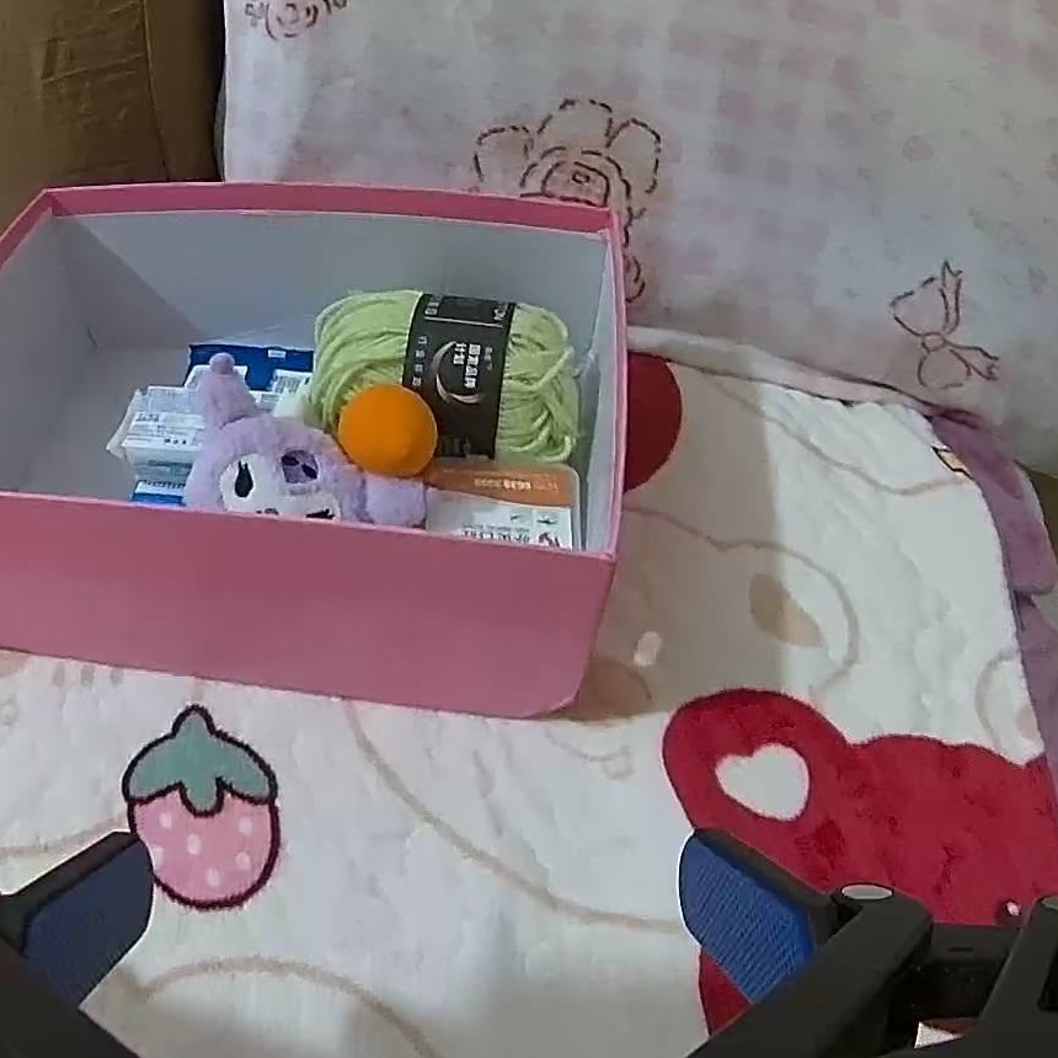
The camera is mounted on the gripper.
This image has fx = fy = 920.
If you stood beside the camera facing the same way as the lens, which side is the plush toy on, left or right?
left
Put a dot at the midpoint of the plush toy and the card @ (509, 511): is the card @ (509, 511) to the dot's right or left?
right
